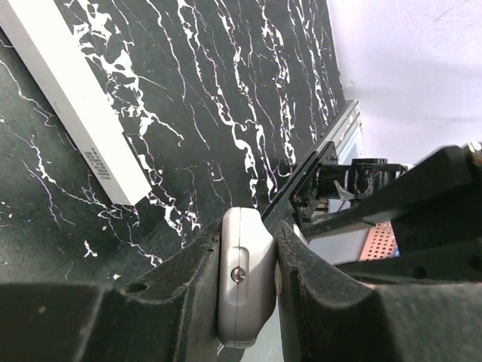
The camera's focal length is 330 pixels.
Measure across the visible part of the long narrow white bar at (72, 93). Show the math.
Actual size ≈ 3.4 cm
Endpoints: (52, 107), (95, 79)
Size in the image = √((95 - 52)² + (107 - 79)²) = 51 px
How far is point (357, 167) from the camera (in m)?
0.516
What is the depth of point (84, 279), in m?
0.246
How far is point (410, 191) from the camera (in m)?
0.189
